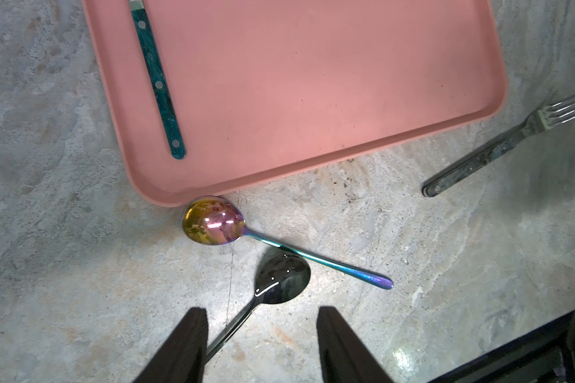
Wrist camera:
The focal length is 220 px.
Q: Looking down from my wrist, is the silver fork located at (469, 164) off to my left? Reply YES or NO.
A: NO
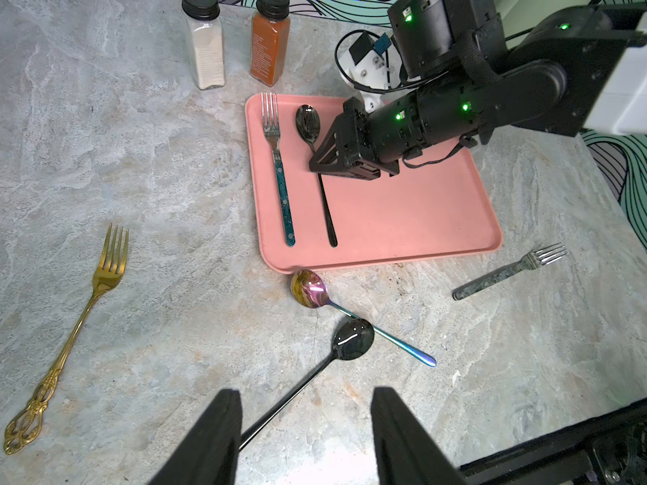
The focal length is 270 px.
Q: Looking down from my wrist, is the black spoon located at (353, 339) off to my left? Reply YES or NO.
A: NO
